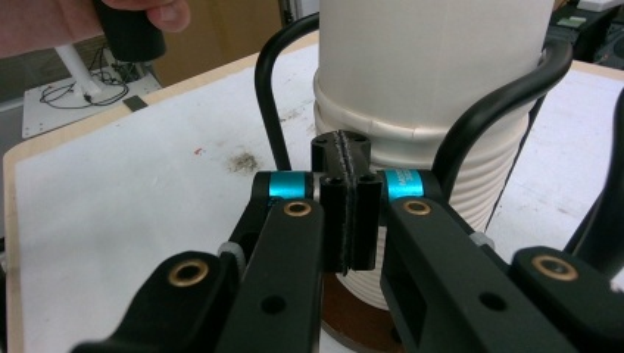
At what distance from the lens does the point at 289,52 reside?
451mm

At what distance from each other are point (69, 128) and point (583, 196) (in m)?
0.477

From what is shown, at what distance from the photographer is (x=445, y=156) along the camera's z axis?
7.4 cm

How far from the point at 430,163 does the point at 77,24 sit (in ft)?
0.481

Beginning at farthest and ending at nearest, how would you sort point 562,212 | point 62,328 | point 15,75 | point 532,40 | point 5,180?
point 15,75 > point 5,180 > point 562,212 > point 62,328 > point 532,40

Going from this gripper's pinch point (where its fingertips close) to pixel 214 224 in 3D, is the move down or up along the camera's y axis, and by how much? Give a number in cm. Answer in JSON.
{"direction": "down", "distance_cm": 2.7}

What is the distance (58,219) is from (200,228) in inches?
4.75

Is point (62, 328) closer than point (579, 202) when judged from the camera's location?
Yes

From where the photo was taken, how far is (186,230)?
0.734 ft

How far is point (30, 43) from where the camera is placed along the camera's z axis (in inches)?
4.92

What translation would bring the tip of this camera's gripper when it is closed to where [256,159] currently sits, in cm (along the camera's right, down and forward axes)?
(-5.6, -2.1, 16.3)

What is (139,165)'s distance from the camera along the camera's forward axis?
0.942ft

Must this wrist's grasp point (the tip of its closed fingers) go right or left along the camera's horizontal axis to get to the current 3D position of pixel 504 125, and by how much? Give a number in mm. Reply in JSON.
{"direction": "right", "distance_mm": 45}

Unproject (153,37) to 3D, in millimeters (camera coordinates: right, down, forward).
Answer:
(-68, -60, 137)

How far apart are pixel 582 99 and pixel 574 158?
9.7 centimetres

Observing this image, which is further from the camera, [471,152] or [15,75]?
[15,75]

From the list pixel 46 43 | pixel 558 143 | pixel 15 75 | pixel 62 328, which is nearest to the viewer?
pixel 46 43

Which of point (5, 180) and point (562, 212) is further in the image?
point (5, 180)

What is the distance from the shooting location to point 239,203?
238 mm

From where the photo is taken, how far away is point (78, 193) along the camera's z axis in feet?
0.875

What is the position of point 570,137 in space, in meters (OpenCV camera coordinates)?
(0.208, -0.031, 0.256)

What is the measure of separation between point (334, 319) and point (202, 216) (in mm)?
125

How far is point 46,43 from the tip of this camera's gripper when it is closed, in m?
0.133

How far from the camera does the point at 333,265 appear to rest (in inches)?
3.61

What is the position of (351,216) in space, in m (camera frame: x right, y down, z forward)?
(0.011, 0.011, 0.087)

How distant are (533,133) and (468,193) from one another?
0.217m

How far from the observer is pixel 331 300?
16.3cm
